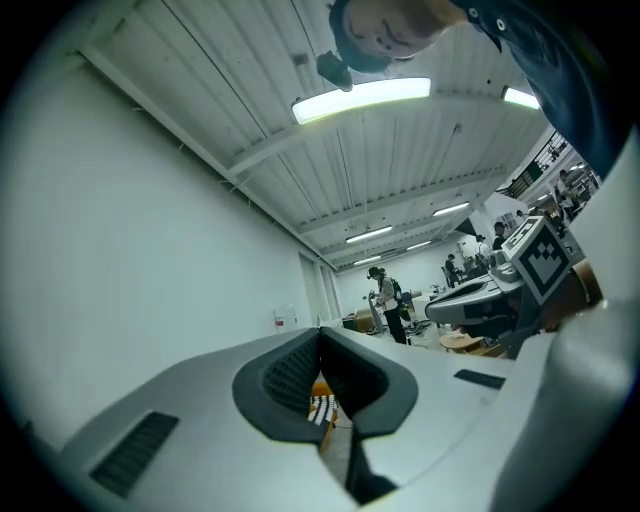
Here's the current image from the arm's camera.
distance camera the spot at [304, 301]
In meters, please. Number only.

2.93

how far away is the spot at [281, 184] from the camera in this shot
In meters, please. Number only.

2.02

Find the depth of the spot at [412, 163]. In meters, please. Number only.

1.91

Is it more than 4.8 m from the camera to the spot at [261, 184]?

nope

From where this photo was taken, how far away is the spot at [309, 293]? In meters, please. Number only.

3.29

